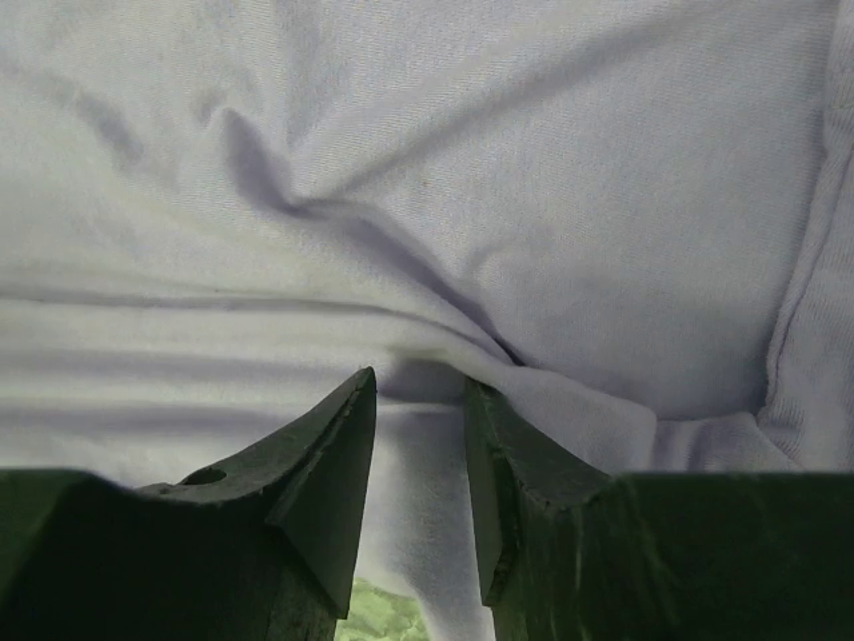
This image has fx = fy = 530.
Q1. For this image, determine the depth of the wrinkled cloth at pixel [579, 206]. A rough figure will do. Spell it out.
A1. Five inches

